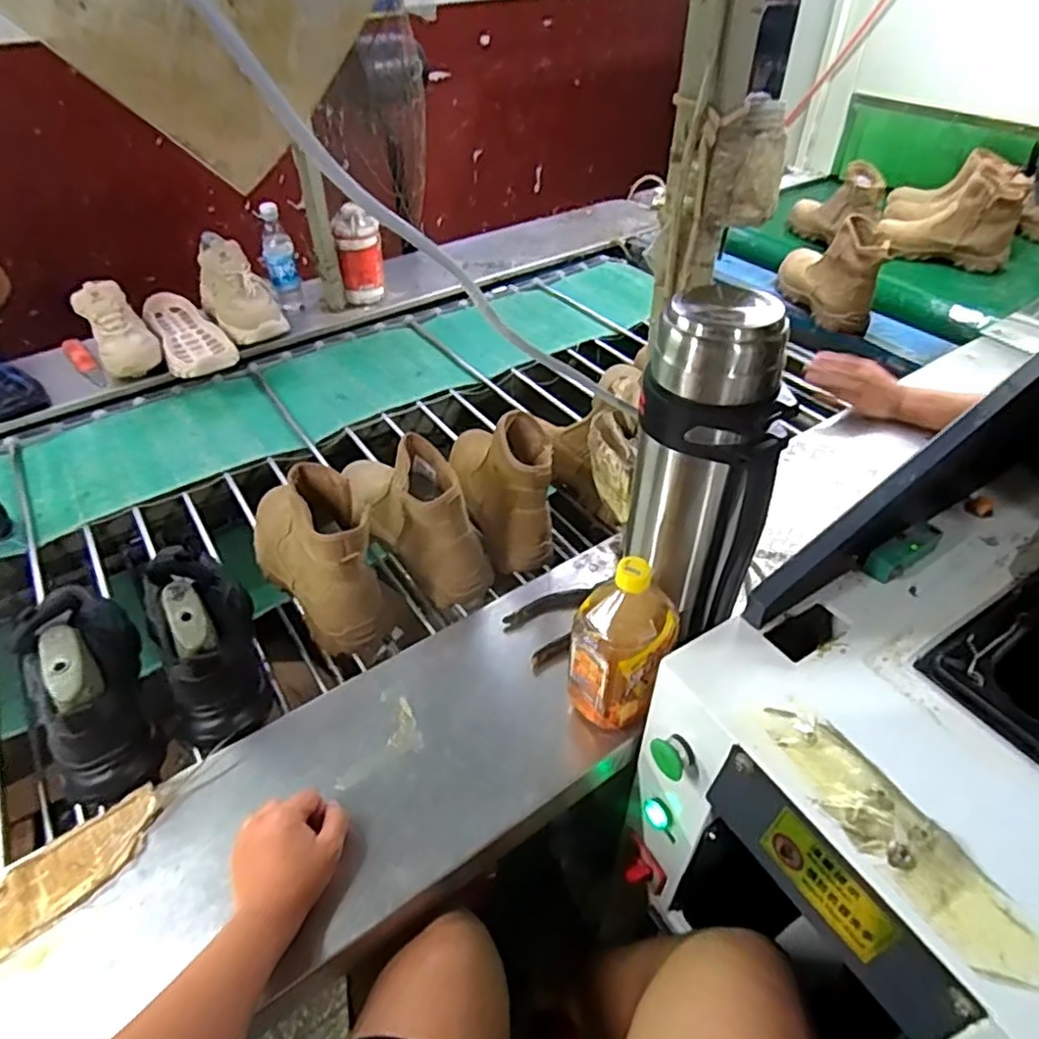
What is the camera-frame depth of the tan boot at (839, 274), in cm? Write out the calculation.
Opposite edges: (862, 214), (829, 331)
True size parallel to the image plane: about 25.7 cm
Apparent size = sqrt((862 - 829)^2 + (331 - 214)^2) = 122 px
Focal length: about 660 px
Depth = focal length * true size / apparent size = 660 * 25.7 / 122 = 139.0 cm
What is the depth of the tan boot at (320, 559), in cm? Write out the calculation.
Opposite edges: (296, 463), (338, 655)
True size parallel to the image plane: about 23.9 cm
Apparent size = sqrt((338 - 296)^2 + (655 - 463)^2) = 197 px
Depth = focal length * true size / apparent size = 660 * 23.9 / 197 = 80.1 cm
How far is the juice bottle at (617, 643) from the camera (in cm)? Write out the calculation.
Opposite edges: (649, 564), (583, 719)
True size parallel to the image plane: about 16.3 cm
Apparent size = sqrt((649 - 583)^2 + (719 - 564)^2) = 168 px
Depth = focal length * true size / apparent size = 660 * 16.3 / 168 = 64.0 cm
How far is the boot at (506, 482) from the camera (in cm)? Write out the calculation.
Opposite edges: (478, 429), (533, 570)
True size parallel to the image plane: about 20.8 cm
Apparent size = sqrt((533 - 478)^2 + (570 - 429)^2) = 151 px
Depth = focal length * true size / apparent size = 660 * 20.8 / 151 = 90.9 cm
